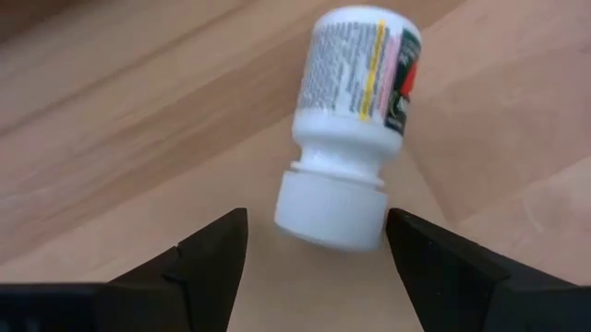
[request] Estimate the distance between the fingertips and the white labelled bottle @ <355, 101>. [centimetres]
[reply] approximately 4.7 centimetres
